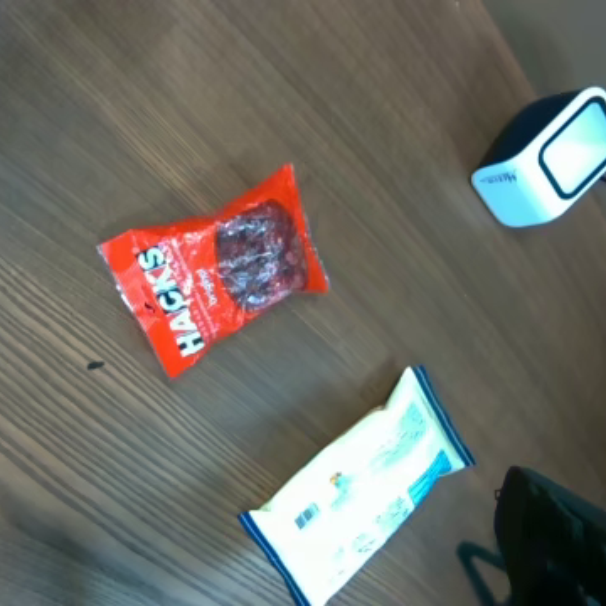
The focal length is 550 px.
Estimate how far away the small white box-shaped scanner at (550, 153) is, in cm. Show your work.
Physical span ≈ 10.2 cm
Edge pixels: (515, 117), (585, 190)
Span in pixels = √((585 - 515)² + (190 - 117)²) = 101 px
Depth = focal length × physical span / span in pixels = 550 × 10.2 / 101 = 55.5 cm
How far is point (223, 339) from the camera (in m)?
0.46
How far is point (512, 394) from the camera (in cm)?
62.8
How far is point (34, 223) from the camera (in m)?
0.38
